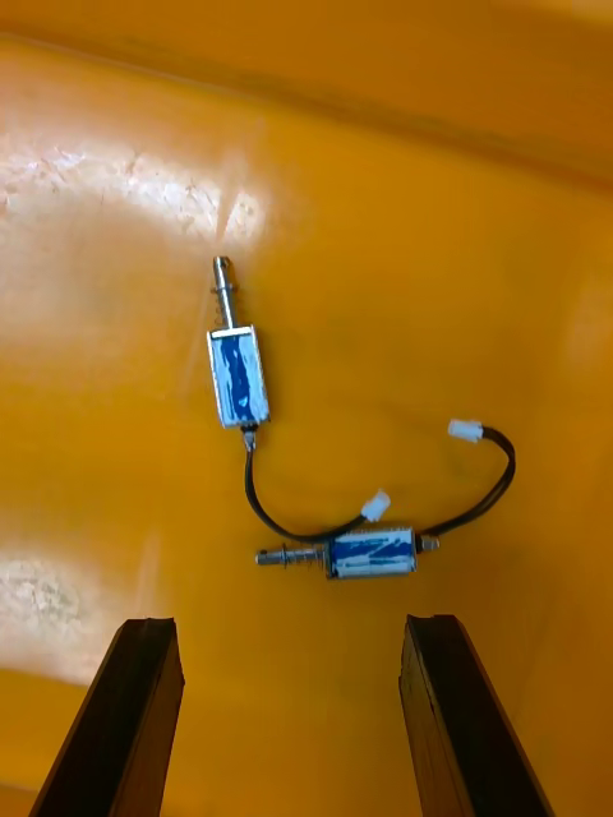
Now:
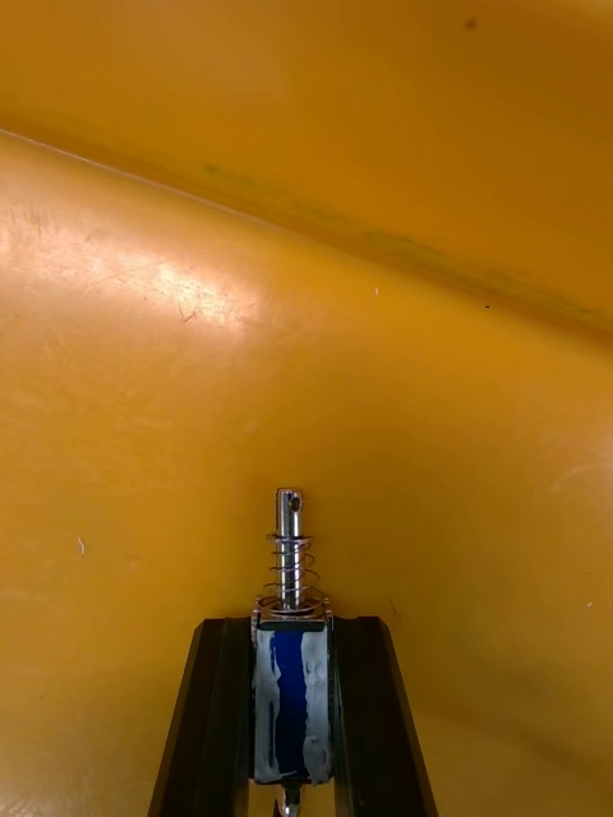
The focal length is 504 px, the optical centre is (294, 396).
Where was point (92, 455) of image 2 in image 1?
[95, 251]
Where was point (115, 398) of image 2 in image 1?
[104, 214]
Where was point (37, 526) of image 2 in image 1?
[68, 300]
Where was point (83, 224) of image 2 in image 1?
[65, 96]
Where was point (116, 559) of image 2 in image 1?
[119, 316]
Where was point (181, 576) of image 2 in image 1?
[160, 324]
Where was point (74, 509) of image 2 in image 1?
[89, 287]
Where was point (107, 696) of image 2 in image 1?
[126, 400]
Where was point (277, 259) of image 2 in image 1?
[196, 107]
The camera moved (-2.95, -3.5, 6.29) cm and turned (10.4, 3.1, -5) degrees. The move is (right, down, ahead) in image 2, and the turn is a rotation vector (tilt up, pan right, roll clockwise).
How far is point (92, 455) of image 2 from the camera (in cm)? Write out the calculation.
Same point in image 1: (95, 251)
Lens distortion: small
With the camera's turn undone = (95, 251) rotated by (-10.4, -3.1, 5) degrees = (80, 327)
Parallax in y = 327 - 455 = -128 px
Pixels from centre = 327 - 396 = -69 px
Depth = (focal length * move down - pixels from centre * move ahead) / parallax = (504 * (-3.5) - (-69) * 6.29) / (-128) = (-1764 - (-434.01)) / (-128) = -1329.99 / (-128) = 10.4 cm
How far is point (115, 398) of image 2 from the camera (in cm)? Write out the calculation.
Same point in image 1: (104, 214)
Lens distortion: small
With the camera's turn undone = (104, 214) rotated by (-10.4, -3.1, 5) degrees = (95, 293)
Parallax in y = 293 - 398 = -105 px
Pixels from centre = 293 - 396 = -103 px
Depth = (focal length * move down - pixels from centre * move ahead) / parallax = (504 * (-3.5) - (-103) * 6.29) / (-105) = (-1764 - (-647.87)) / (-105) = -1116.13 / (-105) = 10.6 cm
